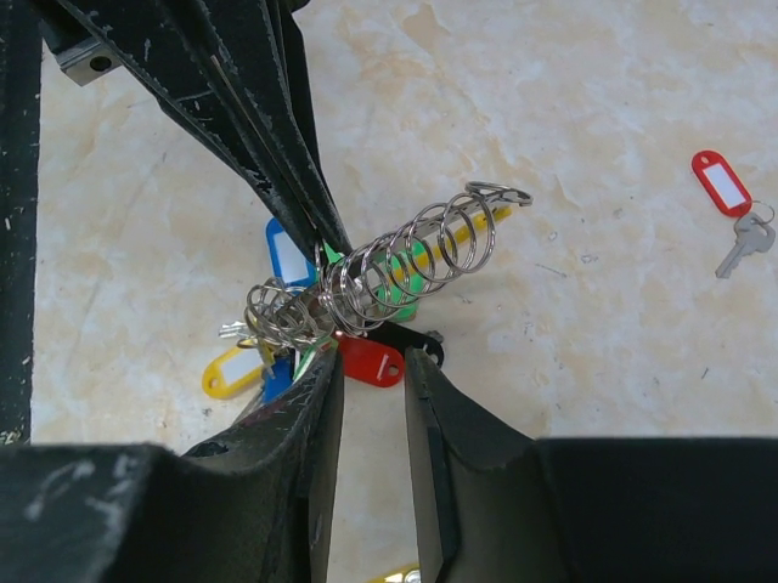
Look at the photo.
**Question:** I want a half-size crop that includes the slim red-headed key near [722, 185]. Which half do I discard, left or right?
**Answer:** Left.

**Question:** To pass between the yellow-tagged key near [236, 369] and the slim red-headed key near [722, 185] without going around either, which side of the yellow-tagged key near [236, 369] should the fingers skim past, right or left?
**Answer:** Right.

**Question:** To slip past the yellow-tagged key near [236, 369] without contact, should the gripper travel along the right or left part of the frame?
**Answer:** Right.

